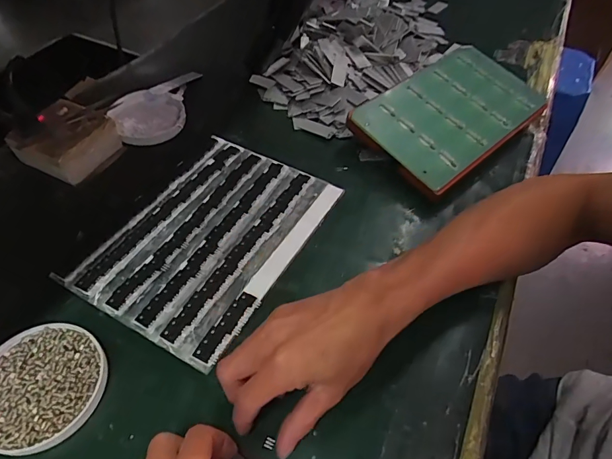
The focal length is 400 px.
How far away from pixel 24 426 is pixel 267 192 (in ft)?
0.969

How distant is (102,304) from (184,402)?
0.122 metres

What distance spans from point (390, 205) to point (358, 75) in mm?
213

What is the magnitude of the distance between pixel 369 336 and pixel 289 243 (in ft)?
0.482

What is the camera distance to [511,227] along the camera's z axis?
0.357 metres

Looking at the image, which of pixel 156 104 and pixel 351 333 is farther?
pixel 156 104

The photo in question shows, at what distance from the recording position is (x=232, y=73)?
0.602 meters

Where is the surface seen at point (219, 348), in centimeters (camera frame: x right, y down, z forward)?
(-7.3, 10.1, 34.2)

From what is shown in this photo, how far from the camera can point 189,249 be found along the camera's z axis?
0.407 metres

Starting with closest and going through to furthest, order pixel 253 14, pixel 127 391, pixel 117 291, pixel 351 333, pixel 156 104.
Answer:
pixel 351 333 → pixel 127 391 → pixel 117 291 → pixel 156 104 → pixel 253 14

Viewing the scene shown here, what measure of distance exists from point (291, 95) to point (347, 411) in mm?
419

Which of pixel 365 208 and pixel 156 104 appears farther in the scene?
pixel 156 104

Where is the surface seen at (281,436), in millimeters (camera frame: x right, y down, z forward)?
(-17, 148, 288)

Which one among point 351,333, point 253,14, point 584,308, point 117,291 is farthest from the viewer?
point 584,308

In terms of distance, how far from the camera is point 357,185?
1.564ft

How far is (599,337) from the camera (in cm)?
122.7

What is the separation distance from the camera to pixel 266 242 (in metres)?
0.415

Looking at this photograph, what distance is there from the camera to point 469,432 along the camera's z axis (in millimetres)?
314

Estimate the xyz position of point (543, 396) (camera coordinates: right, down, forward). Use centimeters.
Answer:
(29.1, 20.4, 49.4)

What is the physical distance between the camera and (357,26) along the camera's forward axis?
0.571 meters

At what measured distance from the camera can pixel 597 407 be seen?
0.440 m

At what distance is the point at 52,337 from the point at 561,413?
514 mm
